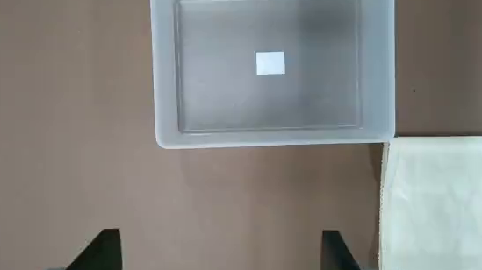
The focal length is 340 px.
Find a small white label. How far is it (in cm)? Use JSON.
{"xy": [269, 62], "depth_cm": 55.5}
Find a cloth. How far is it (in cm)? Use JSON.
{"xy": [451, 189], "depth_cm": 55.7}
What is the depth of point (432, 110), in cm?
55.6
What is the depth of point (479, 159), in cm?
55.3
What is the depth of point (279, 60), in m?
0.56
